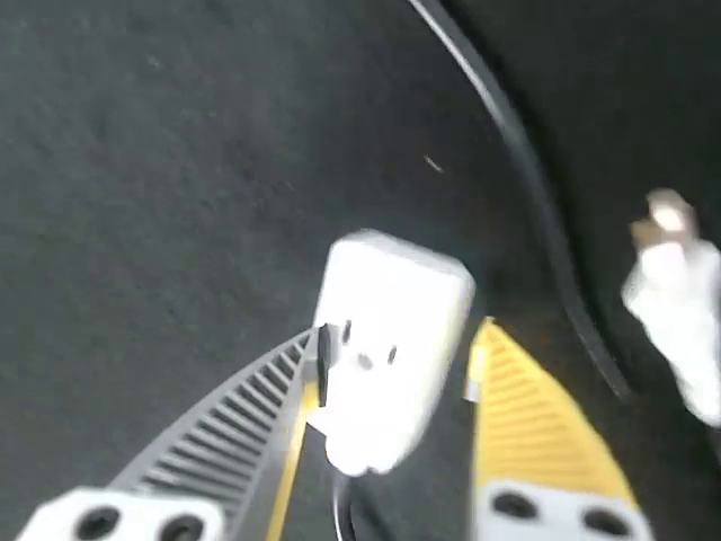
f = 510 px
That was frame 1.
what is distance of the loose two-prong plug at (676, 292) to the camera 4.6 inches from the camera.
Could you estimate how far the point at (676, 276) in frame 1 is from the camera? The camera is 4.5 inches from the point at (676, 276) in frame 1.
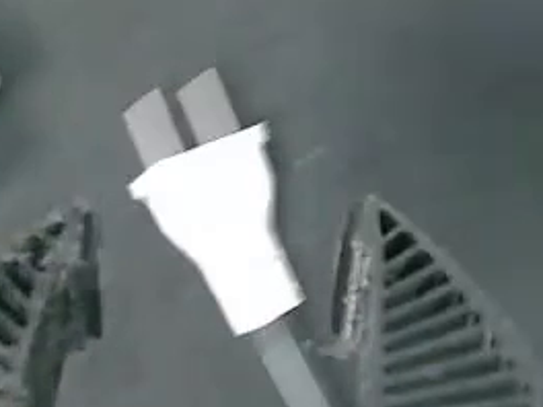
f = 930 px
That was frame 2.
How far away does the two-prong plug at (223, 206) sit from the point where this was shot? The two-prong plug at (223, 206) sits about 7.5 inches away.
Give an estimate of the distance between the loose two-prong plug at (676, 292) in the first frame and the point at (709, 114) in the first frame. Just about 1.5 inches.
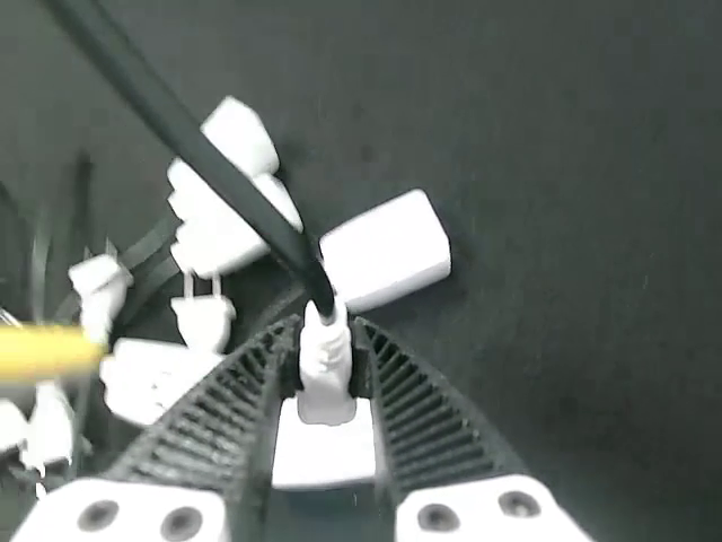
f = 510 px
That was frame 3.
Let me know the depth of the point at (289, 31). It's about 11.7 inches away.
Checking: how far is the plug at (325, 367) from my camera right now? 4.6 inches, roughly.
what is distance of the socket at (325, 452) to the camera Somewhere near 7.3 inches.
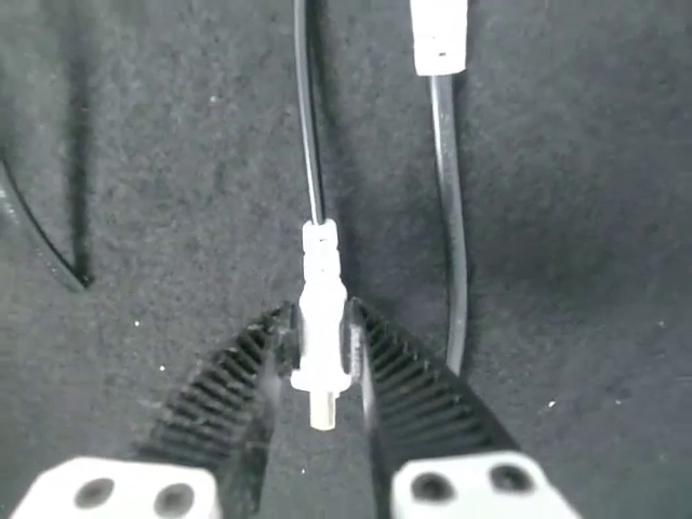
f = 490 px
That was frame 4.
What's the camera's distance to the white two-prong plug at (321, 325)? About 4.9 inches.
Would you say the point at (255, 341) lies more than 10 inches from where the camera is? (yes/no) No
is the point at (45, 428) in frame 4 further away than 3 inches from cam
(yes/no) Yes
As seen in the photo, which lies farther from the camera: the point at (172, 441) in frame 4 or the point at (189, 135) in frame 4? The point at (189, 135) in frame 4 is the farther one.
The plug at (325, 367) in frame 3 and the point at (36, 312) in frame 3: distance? Looks like 7.8 inches.
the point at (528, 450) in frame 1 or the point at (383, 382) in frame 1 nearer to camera The point at (528, 450) in frame 1 is nearer the lens.
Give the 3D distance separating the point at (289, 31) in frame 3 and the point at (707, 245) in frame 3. approx 9.3 inches
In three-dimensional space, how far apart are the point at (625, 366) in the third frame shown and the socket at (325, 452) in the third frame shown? Best guess: 4.4 inches.
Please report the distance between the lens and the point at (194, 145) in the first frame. Somewhere near 4.6 inches.
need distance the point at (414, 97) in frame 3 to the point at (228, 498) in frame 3 About 8.6 inches.
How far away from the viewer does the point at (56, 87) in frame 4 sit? Its depth is about 4.4 inches.
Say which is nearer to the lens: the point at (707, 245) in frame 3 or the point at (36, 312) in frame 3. The point at (707, 245) in frame 3 is nearer the lens.
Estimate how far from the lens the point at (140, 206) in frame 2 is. The point at (140, 206) in frame 2 sits about 7.8 inches away.
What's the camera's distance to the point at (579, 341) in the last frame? Roughly 5.4 inches from the viewpoint.
